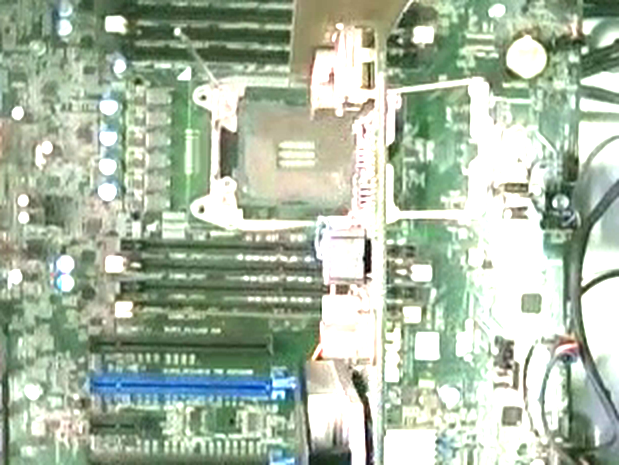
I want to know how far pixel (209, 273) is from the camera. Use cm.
39.2
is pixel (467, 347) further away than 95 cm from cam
Nope.
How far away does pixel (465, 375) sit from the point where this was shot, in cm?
39.9
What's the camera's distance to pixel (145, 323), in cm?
39.1
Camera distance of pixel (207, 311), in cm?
39.1
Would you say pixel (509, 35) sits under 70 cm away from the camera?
Yep.
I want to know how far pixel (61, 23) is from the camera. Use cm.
38.5
